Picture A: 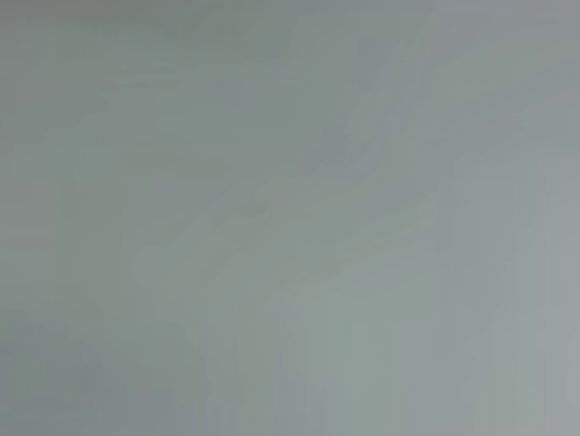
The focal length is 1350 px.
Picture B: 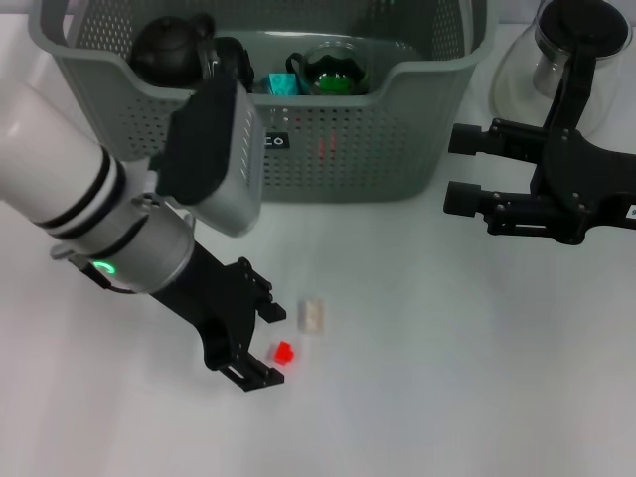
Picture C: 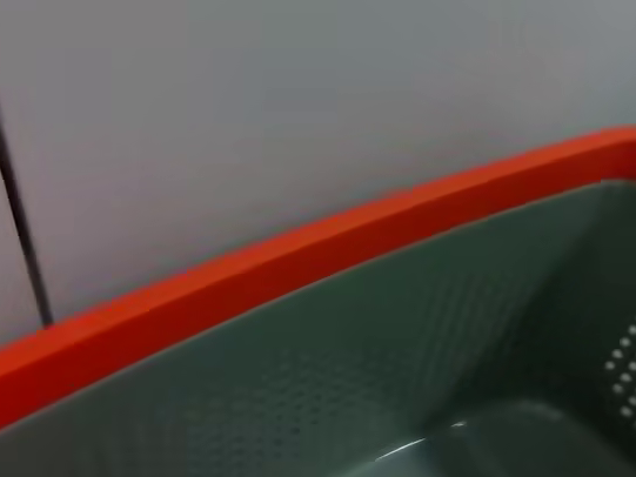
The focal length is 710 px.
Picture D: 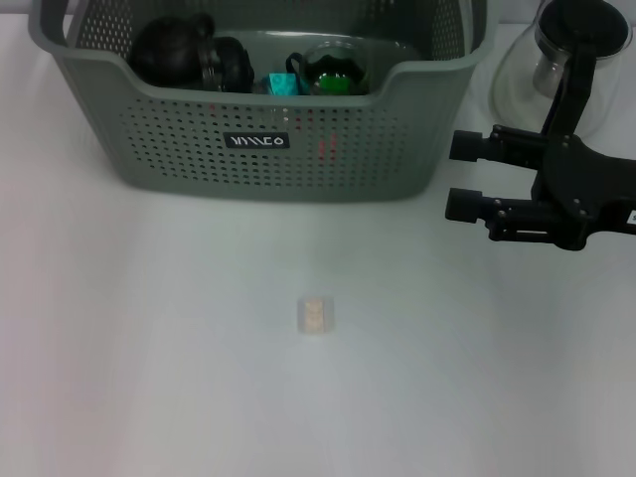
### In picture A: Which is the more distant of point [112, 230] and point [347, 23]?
point [347, 23]

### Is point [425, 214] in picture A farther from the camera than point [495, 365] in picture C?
no

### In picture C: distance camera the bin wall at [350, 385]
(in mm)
316 mm

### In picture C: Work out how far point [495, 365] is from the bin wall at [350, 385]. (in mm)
112 mm

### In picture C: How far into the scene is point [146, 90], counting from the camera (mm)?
213 mm

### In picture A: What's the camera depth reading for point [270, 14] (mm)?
314 mm

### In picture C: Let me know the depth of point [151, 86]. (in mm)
213 mm

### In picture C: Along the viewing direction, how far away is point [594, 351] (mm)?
376 mm

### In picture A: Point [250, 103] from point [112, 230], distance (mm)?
46 mm

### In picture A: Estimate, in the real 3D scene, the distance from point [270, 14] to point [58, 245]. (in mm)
80 mm

